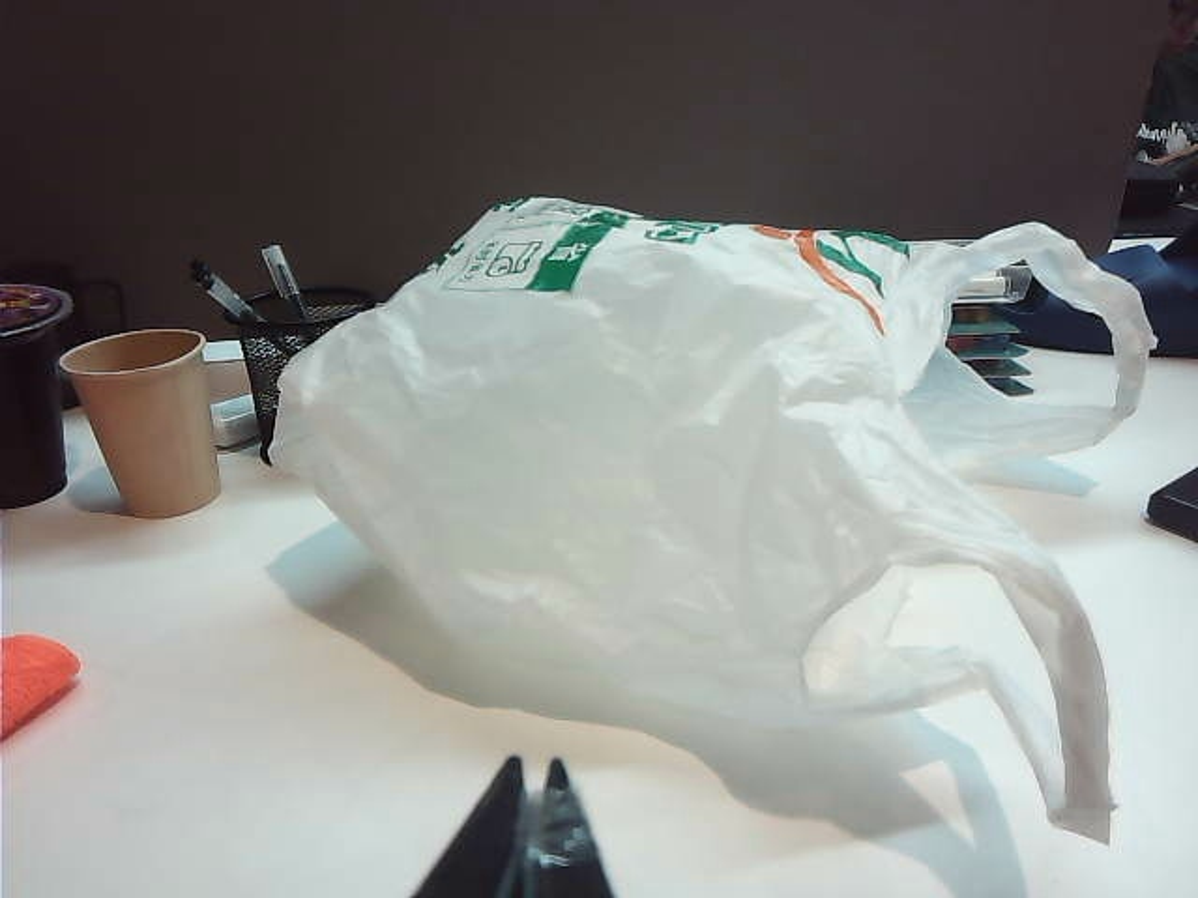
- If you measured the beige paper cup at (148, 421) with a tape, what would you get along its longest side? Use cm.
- Roughly 11 centimetres at its longest.
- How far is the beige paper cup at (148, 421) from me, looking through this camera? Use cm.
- It's 47 centimetres away.
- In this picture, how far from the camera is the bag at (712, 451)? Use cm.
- 30 centimetres from the camera.
